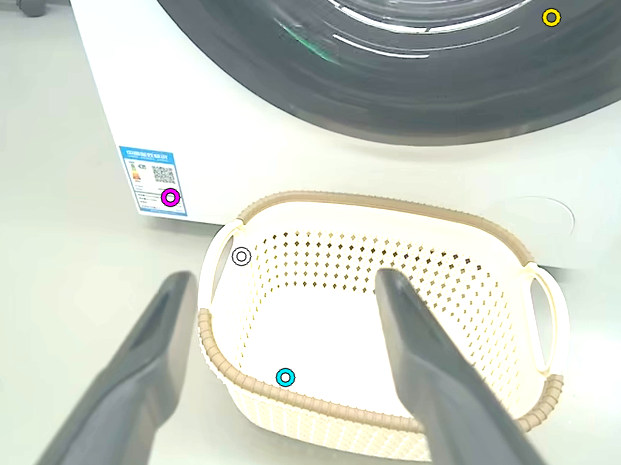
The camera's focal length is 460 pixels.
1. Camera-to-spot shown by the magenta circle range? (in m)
0.509 m
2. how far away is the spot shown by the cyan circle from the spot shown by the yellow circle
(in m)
0.357 m
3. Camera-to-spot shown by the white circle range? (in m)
0.396 m
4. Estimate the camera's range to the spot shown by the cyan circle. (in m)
0.433 m
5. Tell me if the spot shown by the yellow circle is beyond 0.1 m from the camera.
yes
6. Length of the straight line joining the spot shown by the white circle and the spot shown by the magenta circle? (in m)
0.162 m
